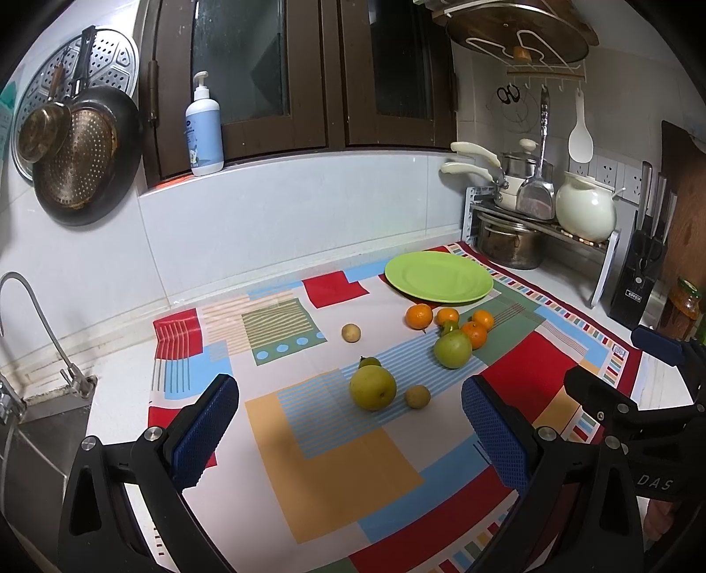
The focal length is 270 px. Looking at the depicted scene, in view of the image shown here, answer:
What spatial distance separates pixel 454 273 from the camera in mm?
548

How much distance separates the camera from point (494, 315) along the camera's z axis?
41.6cm

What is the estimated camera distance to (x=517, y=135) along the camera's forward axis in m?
0.524

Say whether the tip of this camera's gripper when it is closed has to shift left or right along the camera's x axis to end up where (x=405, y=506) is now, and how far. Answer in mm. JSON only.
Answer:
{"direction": "right", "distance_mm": 49}

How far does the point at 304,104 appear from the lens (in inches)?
17.02

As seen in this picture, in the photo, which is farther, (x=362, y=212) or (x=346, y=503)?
(x=362, y=212)

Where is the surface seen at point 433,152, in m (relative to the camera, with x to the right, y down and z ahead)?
(0.215, -0.379, 0.602)

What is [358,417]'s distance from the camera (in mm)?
277

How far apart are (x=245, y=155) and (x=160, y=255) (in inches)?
9.45

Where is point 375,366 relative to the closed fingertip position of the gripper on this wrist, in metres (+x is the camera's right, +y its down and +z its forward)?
(0.028, 0.039, 0.160)

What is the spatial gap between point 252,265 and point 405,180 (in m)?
0.369

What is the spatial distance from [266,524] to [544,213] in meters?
0.700

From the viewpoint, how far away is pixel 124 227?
1.049 feet

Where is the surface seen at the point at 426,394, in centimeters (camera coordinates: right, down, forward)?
(8.4, 10.5, 27.7)

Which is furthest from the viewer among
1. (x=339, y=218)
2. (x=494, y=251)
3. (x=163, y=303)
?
(x=494, y=251)

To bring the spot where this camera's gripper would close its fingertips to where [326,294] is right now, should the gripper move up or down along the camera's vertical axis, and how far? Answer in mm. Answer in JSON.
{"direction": "up", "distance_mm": 44}

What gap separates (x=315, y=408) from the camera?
0.948 feet

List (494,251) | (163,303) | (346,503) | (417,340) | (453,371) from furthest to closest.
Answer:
(494,251) > (163,303) > (417,340) > (453,371) > (346,503)

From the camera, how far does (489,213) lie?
1.903 ft

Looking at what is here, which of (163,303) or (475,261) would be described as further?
(475,261)

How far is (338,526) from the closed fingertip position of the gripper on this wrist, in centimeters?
16.5

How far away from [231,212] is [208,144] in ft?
0.423

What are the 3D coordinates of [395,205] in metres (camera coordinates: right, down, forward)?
(0.101, -0.206, 0.567)

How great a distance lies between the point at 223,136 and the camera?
39.5 cm

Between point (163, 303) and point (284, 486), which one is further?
point (163, 303)

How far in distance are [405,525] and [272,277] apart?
440 millimetres

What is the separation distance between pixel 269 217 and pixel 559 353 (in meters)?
0.536
